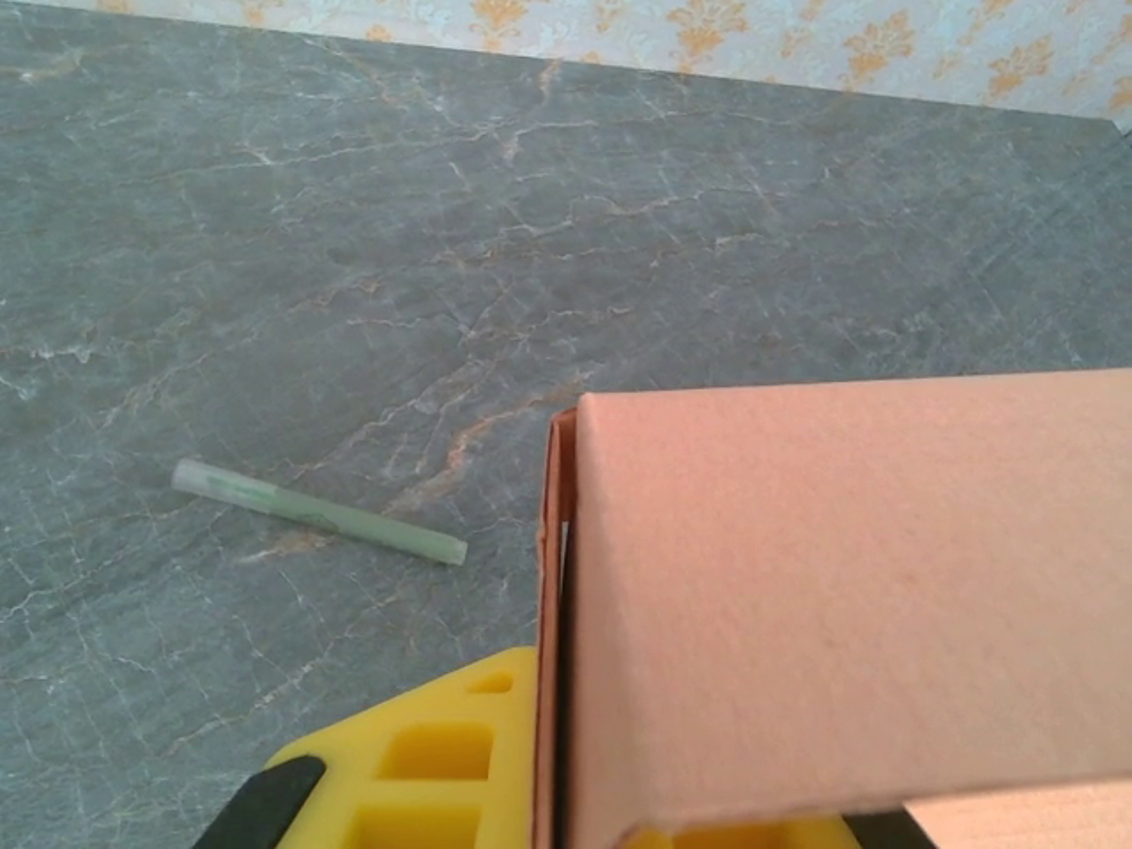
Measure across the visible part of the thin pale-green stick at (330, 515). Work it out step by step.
True size ≈ 12.1 cm
Edge pixels: (173, 471), (466, 554)
Size in pixels = √((466 - 173)² + (554 - 471)²) = 305 px
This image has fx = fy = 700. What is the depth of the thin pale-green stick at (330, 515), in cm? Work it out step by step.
Depth = focal length · true size / size in pixels = 700 · 12.1 / 305 = 27.8 cm
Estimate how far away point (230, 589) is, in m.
0.269
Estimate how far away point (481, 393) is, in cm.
33.6
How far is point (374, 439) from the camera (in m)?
0.311
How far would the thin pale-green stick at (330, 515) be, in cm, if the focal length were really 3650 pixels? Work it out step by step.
Depth = focal length · true size / size in pixels = 3650 · 12.1 / 305 = 144.8 cm
